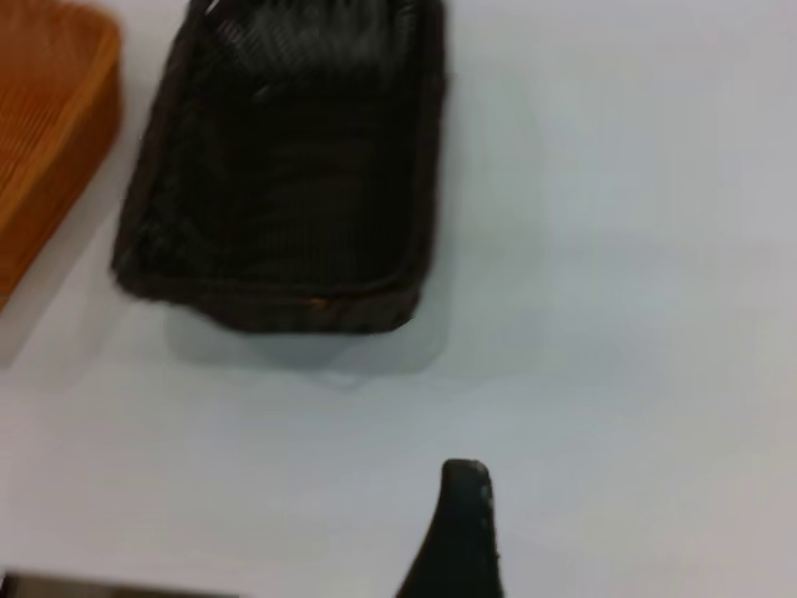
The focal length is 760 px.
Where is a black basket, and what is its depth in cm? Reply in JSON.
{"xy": [293, 163], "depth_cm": 60.1}
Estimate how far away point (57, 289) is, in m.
0.556
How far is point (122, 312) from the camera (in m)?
0.545
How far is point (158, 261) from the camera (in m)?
0.474
